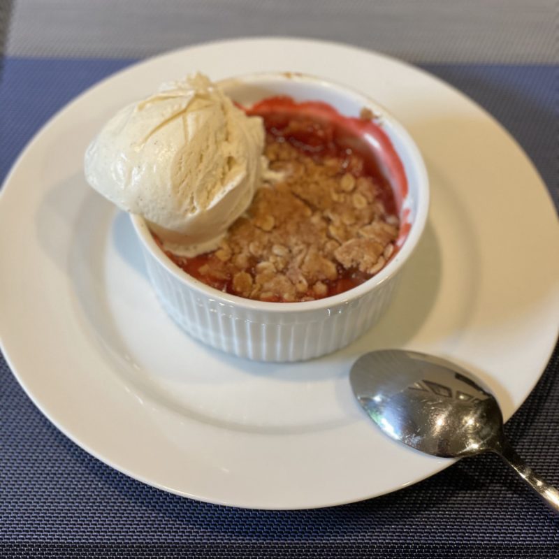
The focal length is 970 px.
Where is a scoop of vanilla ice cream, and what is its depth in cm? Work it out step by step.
Location: (179, 163)
Endpoints: (86, 157), (260, 167)
Apparent size = √((260 − 86)² + (167 − 157)²) = 174 px
True size ≈ 6.0 cm
Distance from the camera = focal length × true size ÷ apparent size = 970 × 6.0 ÷ 174 = 33.4 cm
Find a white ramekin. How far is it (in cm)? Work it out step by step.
Location: (305, 316)
Endpoints: (234, 354), (379, 107)
Apparent size = √((379 − 234)² + (354 − 107)²) = 286 px
True size ≈ 9.9 cm
Distance from the camera = focal length × true size ÷ apparent size = 970 × 9.9 ÷ 286 = 33.6 cm
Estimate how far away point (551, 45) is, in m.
0.451
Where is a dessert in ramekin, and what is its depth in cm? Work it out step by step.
Location: (349, 249)
Endpoints: (223, 350), (385, 111)
Apparent size = √((385 − 223)² + (350 − 111)²) = 289 px
True size ≈ 10.2 cm
Distance from the camera = focal length × true size ÷ apparent size = 970 × 10.2 ÷ 289 = 34.2 cm
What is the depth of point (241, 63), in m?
0.404
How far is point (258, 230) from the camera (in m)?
0.350
